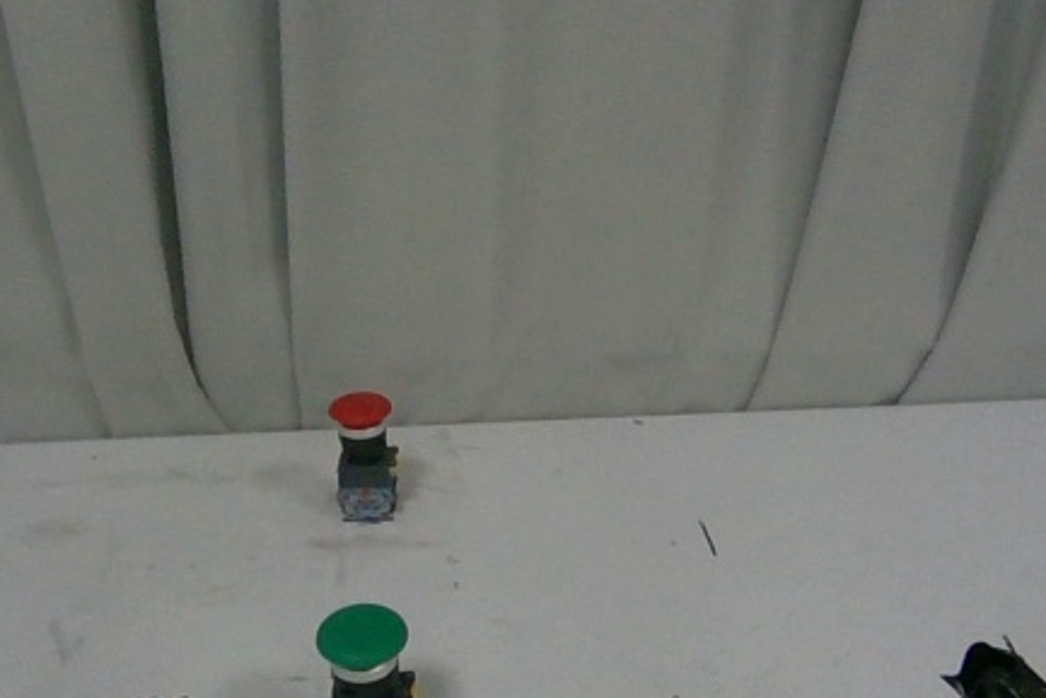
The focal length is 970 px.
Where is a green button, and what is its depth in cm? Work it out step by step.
Pixel: (361, 638)
Edges: (317, 637), (407, 637)
Apparent size = 407 − 317 = 90 px
True size ≈ 3.7 cm
Distance from the camera = focal length × true size / apparent size = 970 × 3.7 / 90 = 39.9 cm
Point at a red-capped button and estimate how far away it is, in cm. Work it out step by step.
Pixel: (361, 409)
Edges: (329, 411), (390, 411)
Apparent size = 390 − 329 = 61 px
True size ≈ 3.6 cm
Distance from the camera = focal length × true size / apparent size = 970 × 3.6 / 61 = 57.2 cm
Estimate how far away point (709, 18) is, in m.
0.55
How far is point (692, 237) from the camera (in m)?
0.62
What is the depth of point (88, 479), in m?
0.66
